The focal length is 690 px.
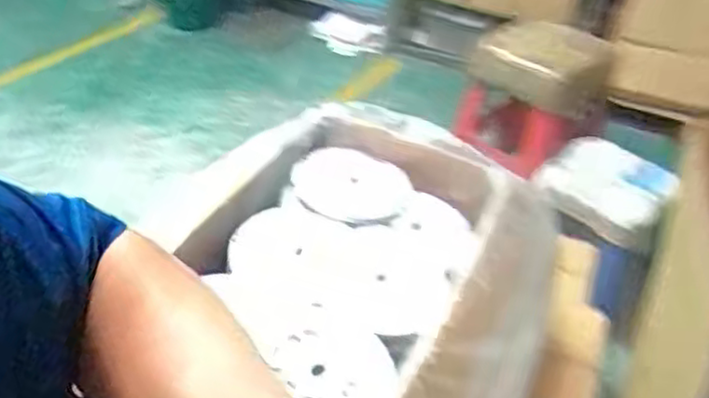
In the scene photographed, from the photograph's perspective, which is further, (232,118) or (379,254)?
(232,118)

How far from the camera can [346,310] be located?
0.68 meters

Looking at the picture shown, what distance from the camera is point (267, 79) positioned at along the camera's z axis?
2721 mm

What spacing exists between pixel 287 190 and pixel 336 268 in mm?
127

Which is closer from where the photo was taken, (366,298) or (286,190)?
(366,298)

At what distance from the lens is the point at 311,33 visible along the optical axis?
9.243 feet

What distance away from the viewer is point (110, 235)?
0.37 metres

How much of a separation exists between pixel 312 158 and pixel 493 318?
0.29 metres

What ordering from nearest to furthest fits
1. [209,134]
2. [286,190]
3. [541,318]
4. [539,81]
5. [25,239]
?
[25,239], [541,318], [286,190], [539,81], [209,134]

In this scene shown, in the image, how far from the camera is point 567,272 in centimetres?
129.5

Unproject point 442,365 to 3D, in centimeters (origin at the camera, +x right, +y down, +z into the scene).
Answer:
(7.4, 14.0, 58.0)

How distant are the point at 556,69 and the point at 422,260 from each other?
1132 millimetres

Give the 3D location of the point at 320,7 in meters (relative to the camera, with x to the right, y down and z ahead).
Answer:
(-0.138, -0.772, 2.768)

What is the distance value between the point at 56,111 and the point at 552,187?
1794 millimetres

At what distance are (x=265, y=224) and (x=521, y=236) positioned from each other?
27.7cm

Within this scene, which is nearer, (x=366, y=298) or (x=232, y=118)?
(x=366, y=298)

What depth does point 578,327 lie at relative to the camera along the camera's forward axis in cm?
85.5

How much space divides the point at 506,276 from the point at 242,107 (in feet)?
6.02

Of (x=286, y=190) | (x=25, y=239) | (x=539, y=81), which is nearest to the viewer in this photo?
(x=25, y=239)

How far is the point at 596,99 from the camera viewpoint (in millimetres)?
1765

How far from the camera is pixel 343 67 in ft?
9.01

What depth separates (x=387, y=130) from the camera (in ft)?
2.83

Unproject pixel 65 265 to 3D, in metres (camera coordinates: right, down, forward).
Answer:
(-0.140, 0.032, 0.332)
